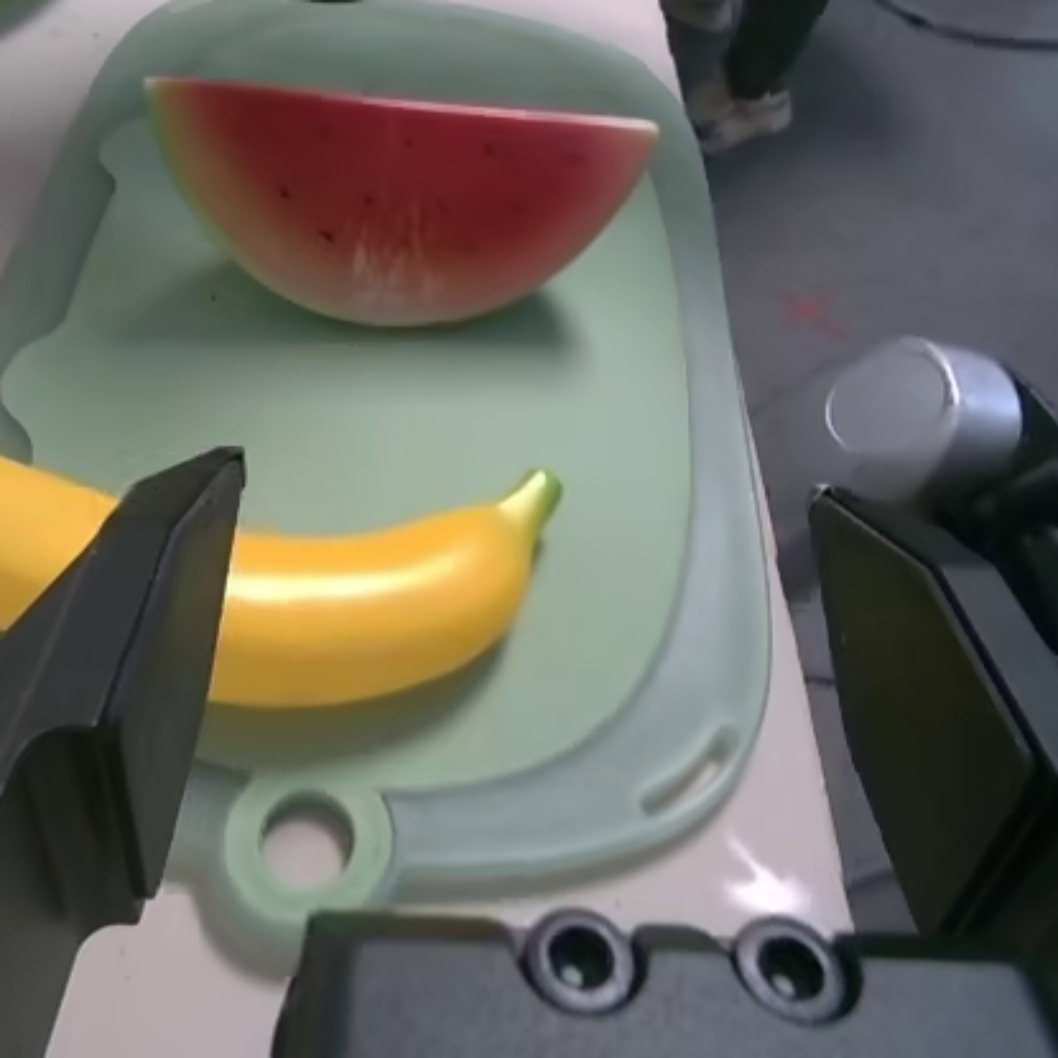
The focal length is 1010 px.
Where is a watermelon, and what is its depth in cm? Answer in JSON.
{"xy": [378, 210], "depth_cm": 26.4}
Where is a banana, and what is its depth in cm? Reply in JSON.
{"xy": [337, 618], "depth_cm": 20.4}
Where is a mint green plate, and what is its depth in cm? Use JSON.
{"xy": [600, 738], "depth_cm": 23.0}
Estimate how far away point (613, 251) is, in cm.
32.8
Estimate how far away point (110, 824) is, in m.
0.084
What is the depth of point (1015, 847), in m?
0.081
